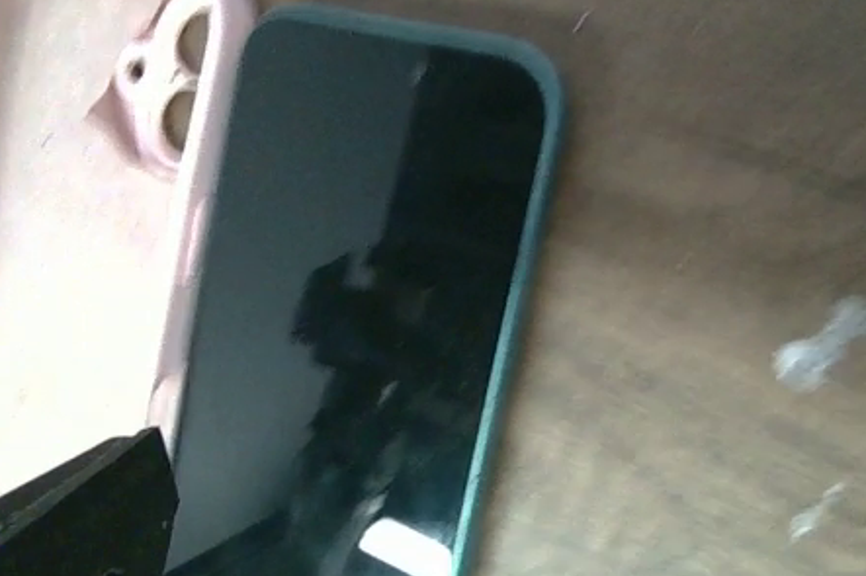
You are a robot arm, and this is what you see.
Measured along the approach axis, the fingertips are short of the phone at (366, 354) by 5.1 cm.
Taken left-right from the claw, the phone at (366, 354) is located 3.6 cm to the left.
